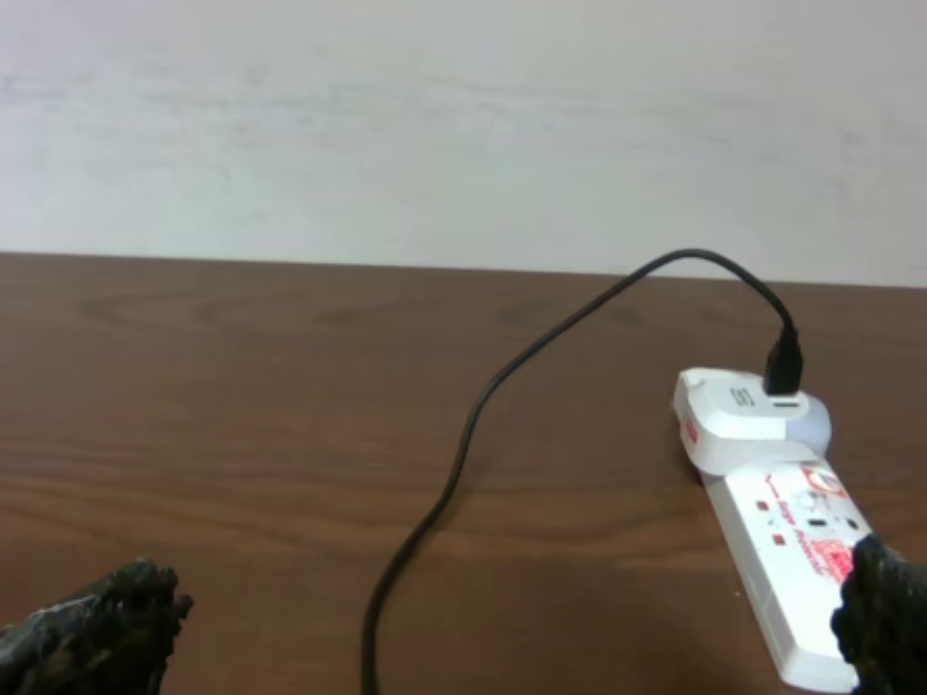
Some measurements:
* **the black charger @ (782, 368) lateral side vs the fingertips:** right
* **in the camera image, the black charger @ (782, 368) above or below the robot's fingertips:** above
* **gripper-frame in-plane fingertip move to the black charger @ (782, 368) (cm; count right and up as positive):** 14.5, -6.7
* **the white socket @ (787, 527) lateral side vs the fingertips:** right
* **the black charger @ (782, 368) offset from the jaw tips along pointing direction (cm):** 23.5
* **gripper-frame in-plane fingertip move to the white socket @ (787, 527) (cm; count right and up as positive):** 13.5, -12.2
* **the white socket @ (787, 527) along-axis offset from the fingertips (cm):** 17.9
